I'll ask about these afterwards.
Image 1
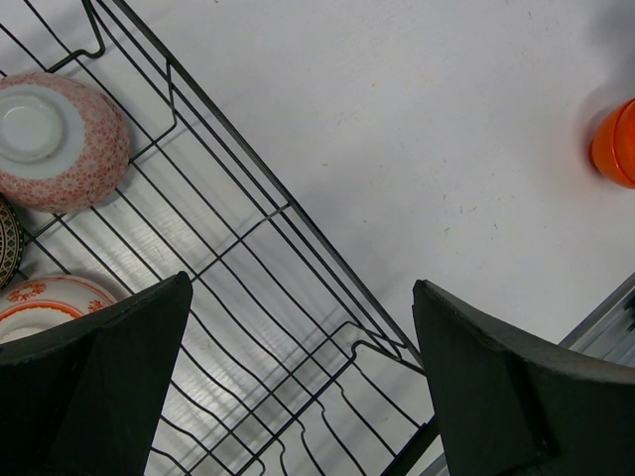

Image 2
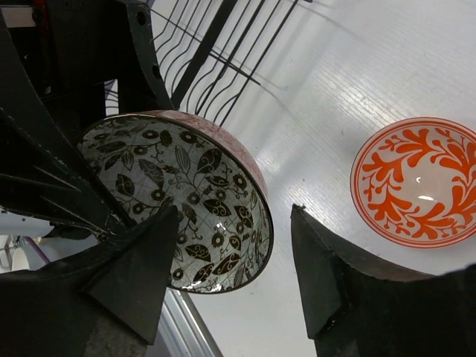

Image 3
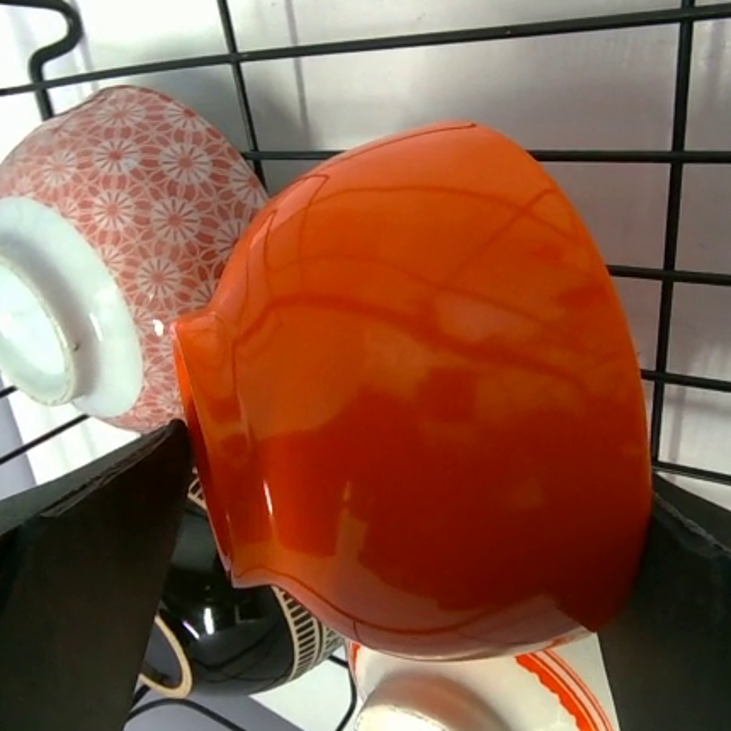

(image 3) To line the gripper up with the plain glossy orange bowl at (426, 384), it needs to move 0.009 m to the right.
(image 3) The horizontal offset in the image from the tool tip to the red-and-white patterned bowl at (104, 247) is 0.075 m to the left.
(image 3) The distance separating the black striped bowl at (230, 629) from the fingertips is 0.115 m.
